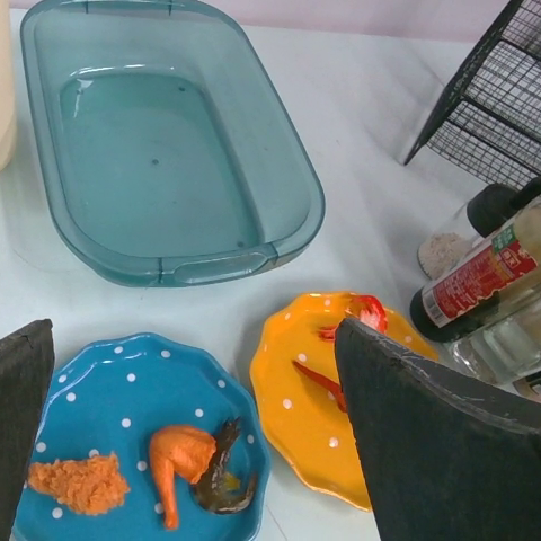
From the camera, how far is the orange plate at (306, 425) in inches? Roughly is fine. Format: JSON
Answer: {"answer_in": 16}
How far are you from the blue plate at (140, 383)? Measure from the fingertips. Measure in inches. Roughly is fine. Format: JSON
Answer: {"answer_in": 11}
